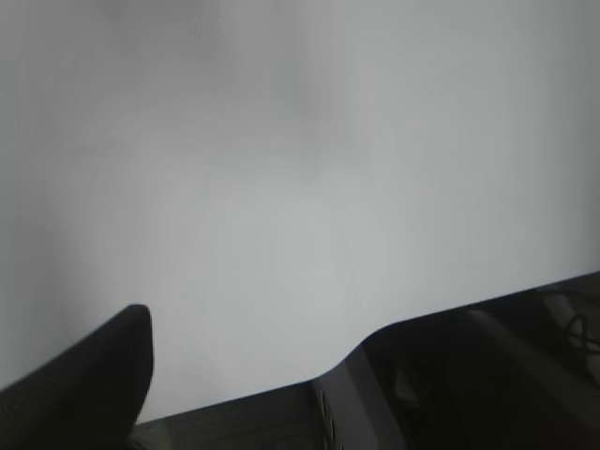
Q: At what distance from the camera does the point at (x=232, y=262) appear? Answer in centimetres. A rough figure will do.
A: 30 cm
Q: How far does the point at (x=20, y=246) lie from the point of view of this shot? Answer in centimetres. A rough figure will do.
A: 28 cm
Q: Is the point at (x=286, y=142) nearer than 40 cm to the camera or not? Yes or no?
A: yes
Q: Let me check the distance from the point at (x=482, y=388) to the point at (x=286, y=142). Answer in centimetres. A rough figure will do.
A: 20 cm
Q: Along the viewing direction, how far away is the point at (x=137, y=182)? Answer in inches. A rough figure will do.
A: 11 in
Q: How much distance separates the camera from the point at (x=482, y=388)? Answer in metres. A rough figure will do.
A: 0.10 m
